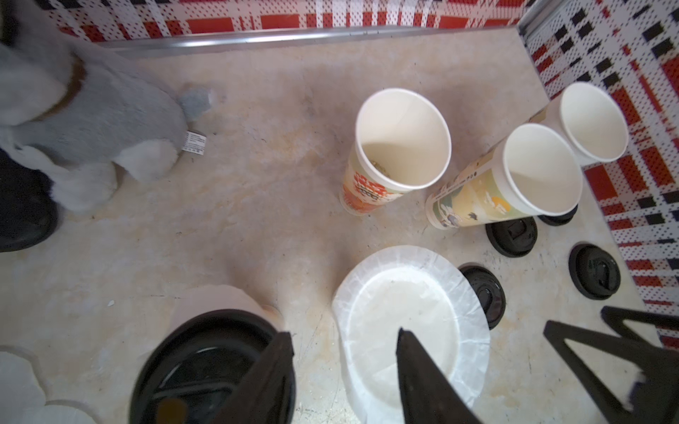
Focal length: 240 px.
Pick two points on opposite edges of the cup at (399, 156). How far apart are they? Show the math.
Real size: about 8.3 cm
Edges: (353, 146), (446, 167)
Size in pixels = sqrt((446 - 353)^2 + (167 - 146)^2) = 95 px
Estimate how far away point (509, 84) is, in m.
0.487
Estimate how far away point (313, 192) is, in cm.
35.7
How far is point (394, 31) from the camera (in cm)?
47.1
